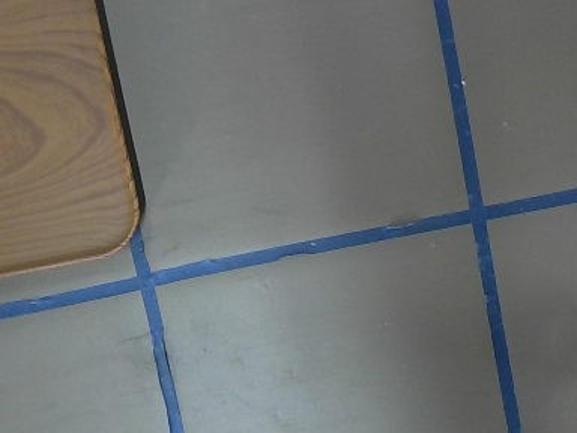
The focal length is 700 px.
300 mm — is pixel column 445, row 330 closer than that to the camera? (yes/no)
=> no
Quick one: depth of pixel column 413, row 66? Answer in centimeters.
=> Looks like 49.0 cm.
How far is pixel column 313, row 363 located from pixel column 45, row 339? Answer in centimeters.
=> approx 19.4 cm
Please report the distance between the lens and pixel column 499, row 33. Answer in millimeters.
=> Looks like 488 mm.
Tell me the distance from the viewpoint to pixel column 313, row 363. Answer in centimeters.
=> Approximately 49.6 cm.
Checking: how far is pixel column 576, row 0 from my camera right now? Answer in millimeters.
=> About 487 mm.
